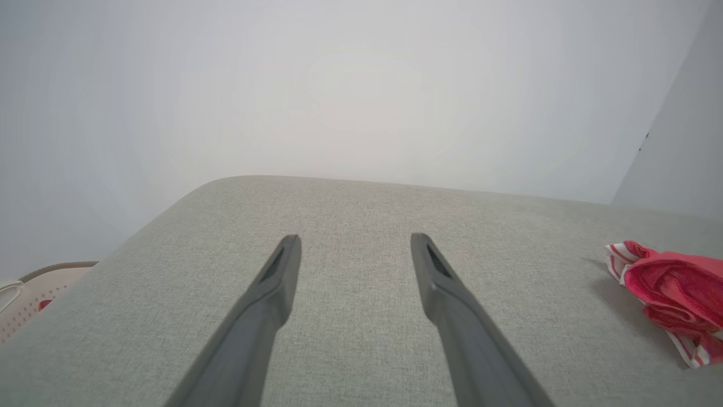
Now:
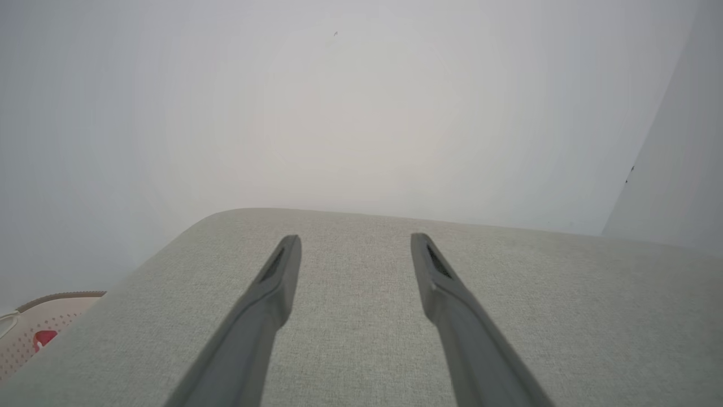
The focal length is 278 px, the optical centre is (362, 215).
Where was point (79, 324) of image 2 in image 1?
[74, 288]
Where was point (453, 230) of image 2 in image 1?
[458, 196]
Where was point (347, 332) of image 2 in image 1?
[347, 294]
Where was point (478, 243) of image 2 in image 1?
[484, 209]
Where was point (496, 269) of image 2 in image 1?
[503, 234]
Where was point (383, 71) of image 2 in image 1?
[386, 26]
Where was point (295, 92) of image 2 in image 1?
[292, 51]
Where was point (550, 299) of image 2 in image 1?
[558, 264]
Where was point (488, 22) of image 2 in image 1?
out of view
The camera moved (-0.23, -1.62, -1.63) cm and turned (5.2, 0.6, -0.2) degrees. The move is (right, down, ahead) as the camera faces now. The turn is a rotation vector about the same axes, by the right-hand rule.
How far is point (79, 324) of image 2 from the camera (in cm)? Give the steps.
In image 1: (74, 288)
Lens distortion: too large to triangulate
Estimated depth ≈ 28.4 cm
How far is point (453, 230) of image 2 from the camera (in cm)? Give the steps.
In image 1: (458, 196)
Lens distortion: small
With the camera's turn undone = (458, 196) rotated by (-5.2, -0.6, 0.2) degrees = (455, 222)
Disparity in y = 222 - 230 = -8 px, too small to triangulate
Estimated depth ≈ 49.8 cm
